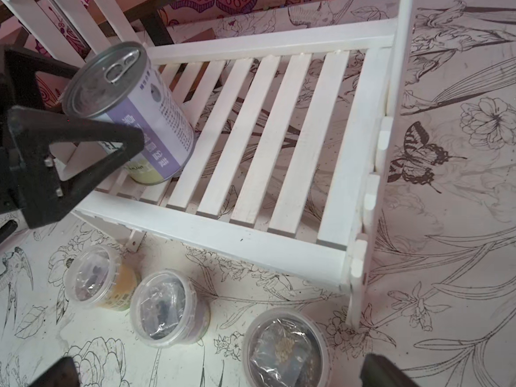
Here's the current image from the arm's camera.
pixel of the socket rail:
not in view
approach-axis distance from the jaw tips to the pale-labelled can:
160 millimetres
